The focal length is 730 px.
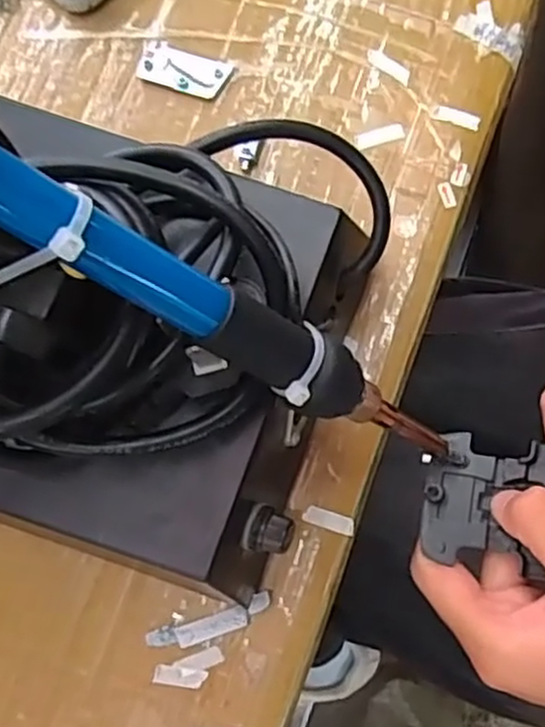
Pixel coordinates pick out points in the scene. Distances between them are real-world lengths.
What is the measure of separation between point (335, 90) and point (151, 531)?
7.39 inches

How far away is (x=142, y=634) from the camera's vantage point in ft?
0.848

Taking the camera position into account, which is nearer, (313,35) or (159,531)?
(159,531)

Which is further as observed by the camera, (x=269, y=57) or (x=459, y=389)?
(x=459, y=389)

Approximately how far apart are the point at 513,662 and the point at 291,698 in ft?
0.255

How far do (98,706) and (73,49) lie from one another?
0.254m

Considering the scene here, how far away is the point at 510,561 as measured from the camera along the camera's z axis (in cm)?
24.9

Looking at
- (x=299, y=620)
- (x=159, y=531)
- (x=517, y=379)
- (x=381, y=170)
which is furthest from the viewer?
(x=517, y=379)

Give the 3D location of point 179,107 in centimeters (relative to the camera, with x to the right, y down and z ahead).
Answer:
(-3.6, -10.2, 30.3)

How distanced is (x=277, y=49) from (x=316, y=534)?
195 mm

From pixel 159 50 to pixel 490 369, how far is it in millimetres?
271

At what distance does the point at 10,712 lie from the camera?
25.9 centimetres

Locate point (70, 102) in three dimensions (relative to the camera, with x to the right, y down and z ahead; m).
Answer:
(-0.080, -0.105, 0.311)

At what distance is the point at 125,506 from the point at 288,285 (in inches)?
3.16

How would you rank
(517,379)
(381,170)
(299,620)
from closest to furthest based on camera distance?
(299,620) < (381,170) < (517,379)

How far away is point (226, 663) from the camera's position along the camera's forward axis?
254 millimetres

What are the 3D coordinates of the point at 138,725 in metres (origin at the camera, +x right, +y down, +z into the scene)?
(-0.044, 0.123, 0.254)

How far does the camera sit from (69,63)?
31.5 cm

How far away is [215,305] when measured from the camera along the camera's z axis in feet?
0.596

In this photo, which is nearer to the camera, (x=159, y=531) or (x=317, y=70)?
(x=159, y=531)

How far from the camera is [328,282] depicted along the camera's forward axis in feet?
0.816

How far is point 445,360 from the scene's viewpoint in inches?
18.18

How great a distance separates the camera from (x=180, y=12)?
31.1 cm
